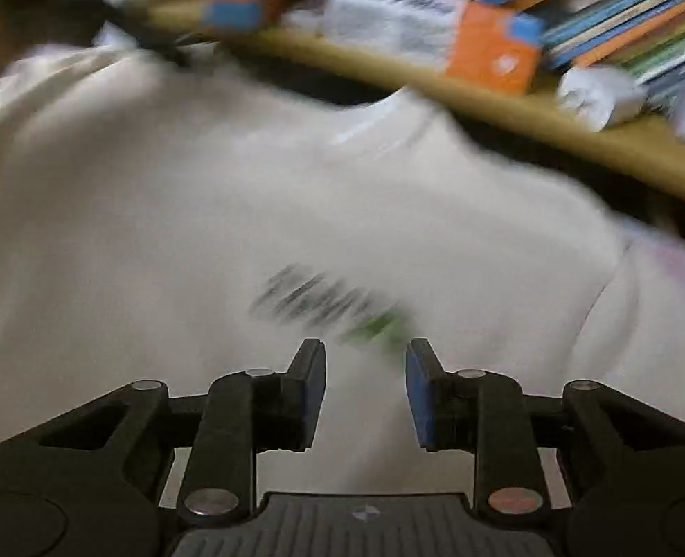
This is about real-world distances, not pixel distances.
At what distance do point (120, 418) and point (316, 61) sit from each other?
31.6 centimetres

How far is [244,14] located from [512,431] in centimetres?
34.7

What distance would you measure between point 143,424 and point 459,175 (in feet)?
0.90

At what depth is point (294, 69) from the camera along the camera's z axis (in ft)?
1.19

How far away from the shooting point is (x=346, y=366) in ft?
0.73

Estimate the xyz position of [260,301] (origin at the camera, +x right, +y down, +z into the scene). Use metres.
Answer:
(-0.038, 0.011, 0.240)

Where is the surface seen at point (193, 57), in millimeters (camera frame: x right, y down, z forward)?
(-112, -161, 346)

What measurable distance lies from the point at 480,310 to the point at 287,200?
0.12 m

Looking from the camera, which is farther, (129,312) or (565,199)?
(565,199)

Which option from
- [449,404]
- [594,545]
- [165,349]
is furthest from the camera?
[165,349]

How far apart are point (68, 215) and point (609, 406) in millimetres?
276

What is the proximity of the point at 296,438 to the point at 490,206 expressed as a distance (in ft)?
0.79

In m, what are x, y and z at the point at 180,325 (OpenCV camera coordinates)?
(-0.074, 0.022, 0.227)

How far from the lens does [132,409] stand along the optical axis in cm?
8.0

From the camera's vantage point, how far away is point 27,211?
0.26m

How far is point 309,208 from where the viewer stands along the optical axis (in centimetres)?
28.1

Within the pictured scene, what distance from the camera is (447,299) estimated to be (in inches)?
9.91

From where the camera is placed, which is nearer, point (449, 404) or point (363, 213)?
point (449, 404)

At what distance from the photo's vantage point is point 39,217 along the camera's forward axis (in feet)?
0.84

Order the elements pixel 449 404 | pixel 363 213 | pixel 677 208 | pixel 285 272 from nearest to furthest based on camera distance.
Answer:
pixel 449 404
pixel 285 272
pixel 363 213
pixel 677 208

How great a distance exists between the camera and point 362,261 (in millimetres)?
262

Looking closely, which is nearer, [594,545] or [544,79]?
[594,545]

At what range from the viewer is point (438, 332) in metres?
0.24
